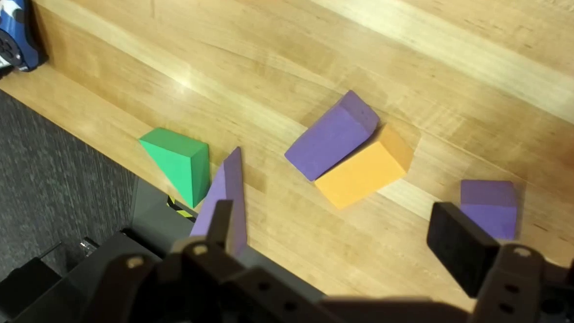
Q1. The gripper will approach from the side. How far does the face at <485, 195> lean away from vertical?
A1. about 2 degrees

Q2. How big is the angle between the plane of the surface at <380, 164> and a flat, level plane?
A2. about 10 degrees

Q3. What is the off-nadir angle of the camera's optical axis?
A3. about 36 degrees

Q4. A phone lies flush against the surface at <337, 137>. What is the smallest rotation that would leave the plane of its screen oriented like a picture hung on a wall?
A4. about 90 degrees

